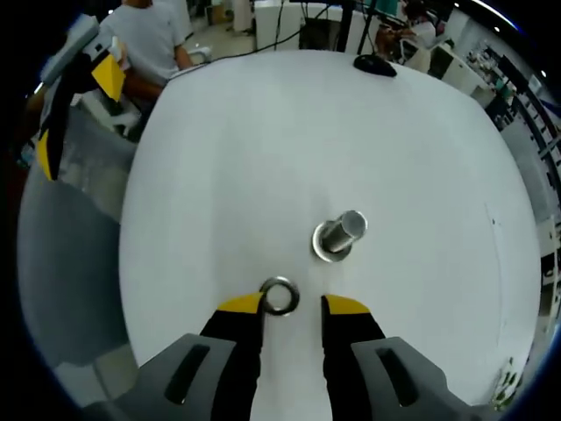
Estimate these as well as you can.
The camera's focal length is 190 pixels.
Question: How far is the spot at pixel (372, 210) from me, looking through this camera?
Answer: ~17.6 centimeters

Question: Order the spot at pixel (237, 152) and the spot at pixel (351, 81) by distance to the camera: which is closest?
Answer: the spot at pixel (237, 152)

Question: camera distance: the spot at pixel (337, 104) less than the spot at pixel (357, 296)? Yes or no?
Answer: no

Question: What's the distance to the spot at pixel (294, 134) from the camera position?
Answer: ~20.7 centimeters

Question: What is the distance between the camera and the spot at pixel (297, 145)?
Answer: ~20.1 centimeters

